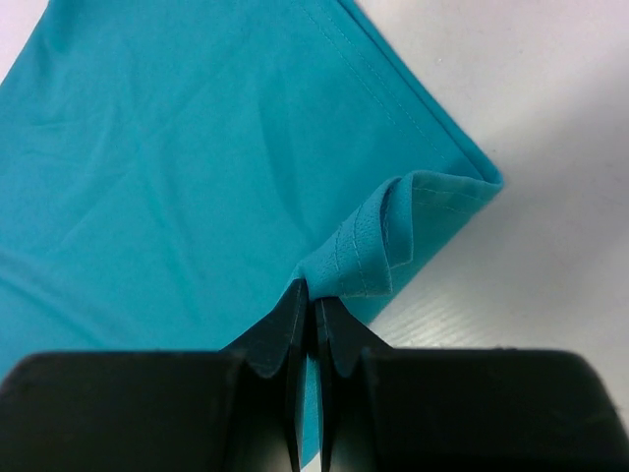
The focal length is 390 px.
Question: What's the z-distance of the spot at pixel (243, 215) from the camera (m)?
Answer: ~0.242 m

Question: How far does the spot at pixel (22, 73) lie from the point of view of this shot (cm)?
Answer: ~28.7 cm

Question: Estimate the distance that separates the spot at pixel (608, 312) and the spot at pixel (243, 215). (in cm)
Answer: ~20.0 cm

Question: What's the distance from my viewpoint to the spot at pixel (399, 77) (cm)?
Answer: ~19.8 cm

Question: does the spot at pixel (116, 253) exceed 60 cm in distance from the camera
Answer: No

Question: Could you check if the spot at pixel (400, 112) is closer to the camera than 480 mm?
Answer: Yes

